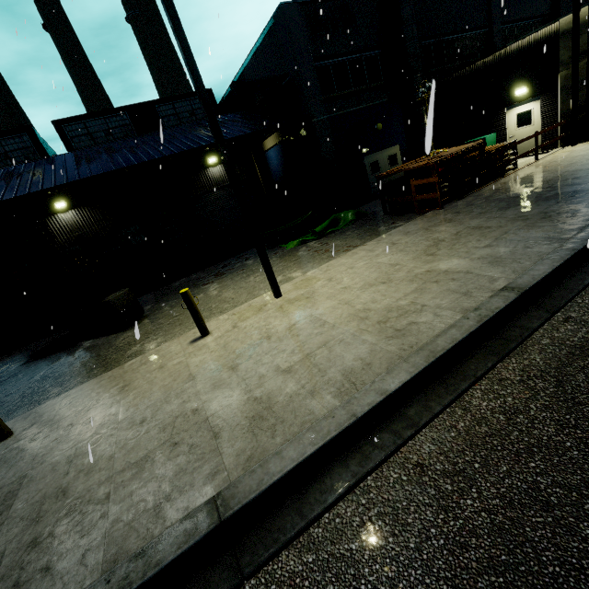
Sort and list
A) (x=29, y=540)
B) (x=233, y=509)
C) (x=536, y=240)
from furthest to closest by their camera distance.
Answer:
(x=536, y=240)
(x=29, y=540)
(x=233, y=509)

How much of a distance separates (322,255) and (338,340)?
6104mm

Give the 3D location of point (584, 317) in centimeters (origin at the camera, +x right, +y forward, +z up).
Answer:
(394, 400, -31)

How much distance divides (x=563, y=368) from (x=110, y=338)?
11181 millimetres

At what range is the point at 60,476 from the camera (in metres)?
4.09

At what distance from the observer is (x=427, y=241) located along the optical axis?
26.0ft

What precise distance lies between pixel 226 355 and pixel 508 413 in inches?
174

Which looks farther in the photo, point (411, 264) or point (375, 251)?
point (375, 251)

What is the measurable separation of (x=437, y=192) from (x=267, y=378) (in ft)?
30.6

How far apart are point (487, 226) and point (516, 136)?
12009mm

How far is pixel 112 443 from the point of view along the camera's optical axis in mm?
4383

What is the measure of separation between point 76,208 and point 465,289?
20.9m

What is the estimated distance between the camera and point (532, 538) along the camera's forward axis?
7.14 ft

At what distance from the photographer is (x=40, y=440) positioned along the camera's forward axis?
5.11 metres

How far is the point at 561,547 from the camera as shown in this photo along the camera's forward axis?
2.09 m

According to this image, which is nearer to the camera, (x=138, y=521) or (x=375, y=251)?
(x=138, y=521)

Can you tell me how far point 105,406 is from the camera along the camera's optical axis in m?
5.45

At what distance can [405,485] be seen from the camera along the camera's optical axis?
2793mm

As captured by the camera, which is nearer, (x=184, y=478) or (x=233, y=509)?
(x=233, y=509)

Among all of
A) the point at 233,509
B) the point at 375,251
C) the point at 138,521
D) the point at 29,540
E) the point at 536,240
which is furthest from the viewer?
the point at 375,251

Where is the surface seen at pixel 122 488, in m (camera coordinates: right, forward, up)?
(-2.06, 3.53, -2.32)

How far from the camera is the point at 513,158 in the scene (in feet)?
39.0

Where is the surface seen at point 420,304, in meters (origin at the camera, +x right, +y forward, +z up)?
(2.20, 5.15, -0.17)
